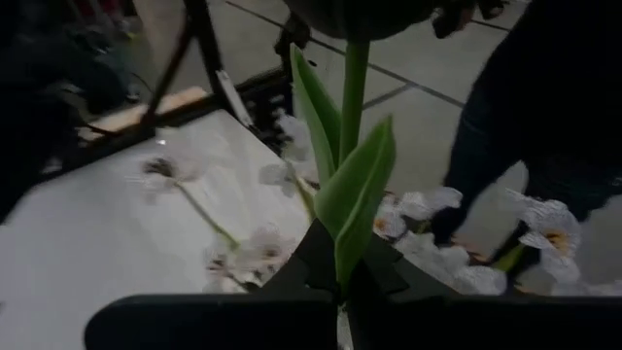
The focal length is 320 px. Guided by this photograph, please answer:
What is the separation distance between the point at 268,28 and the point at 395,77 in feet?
5.45

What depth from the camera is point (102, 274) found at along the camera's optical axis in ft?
1.64

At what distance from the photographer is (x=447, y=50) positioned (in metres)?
2.99

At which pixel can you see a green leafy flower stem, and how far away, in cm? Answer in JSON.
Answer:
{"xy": [352, 108], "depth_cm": 8.1}

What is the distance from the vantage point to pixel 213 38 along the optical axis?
0.73 metres

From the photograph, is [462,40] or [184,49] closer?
[184,49]

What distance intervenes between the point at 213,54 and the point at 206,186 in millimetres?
335

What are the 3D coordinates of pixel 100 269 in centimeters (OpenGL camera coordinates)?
(-34.5, -14.9, -50.5)

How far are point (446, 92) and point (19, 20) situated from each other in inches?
101.92

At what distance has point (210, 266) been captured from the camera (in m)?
0.50

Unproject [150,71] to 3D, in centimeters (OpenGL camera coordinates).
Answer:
(-148.2, 96.9, -284.0)

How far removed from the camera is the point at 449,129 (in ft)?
6.86

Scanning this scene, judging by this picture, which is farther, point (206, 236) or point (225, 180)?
point (225, 180)

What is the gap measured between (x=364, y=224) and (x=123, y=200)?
0.66m

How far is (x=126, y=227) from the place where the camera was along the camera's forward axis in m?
0.57

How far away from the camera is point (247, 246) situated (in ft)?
1.70

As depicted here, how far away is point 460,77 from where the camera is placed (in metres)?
2.60

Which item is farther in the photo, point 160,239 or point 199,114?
point 199,114
